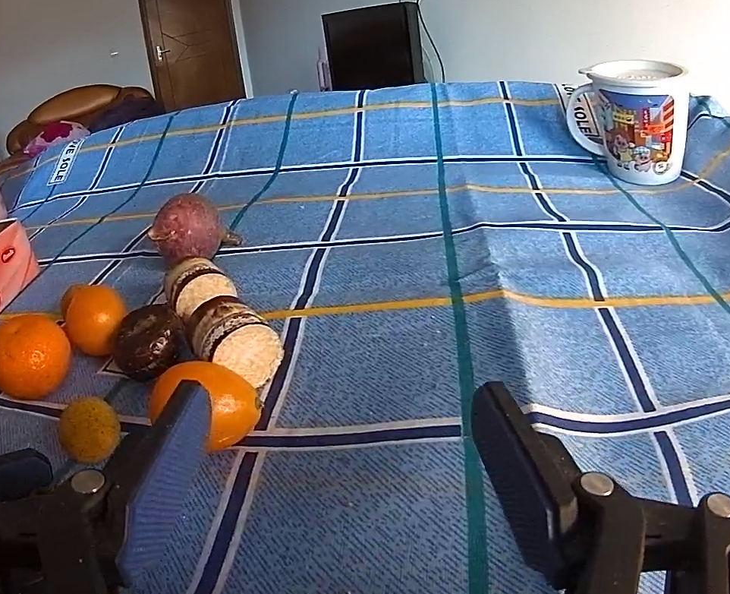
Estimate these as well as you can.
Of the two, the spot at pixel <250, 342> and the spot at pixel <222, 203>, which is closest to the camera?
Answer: The spot at pixel <250, 342>
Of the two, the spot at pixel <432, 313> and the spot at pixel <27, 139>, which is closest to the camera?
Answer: The spot at pixel <432, 313>
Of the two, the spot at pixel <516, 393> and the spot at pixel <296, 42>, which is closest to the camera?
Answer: The spot at pixel <516, 393>
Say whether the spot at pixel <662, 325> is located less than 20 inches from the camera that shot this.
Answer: Yes
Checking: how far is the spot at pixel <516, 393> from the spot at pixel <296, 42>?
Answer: 128.1 inches
